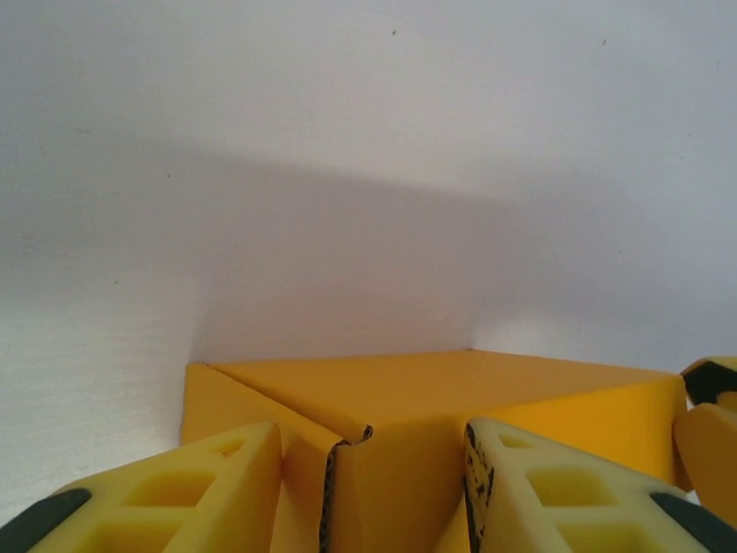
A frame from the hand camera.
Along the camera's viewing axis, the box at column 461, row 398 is 12.3 cm out.
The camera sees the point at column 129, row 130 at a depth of 14.7 cm.
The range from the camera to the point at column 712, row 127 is 42.3 cm.
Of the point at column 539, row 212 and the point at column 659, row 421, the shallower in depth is the point at column 659, row 421.
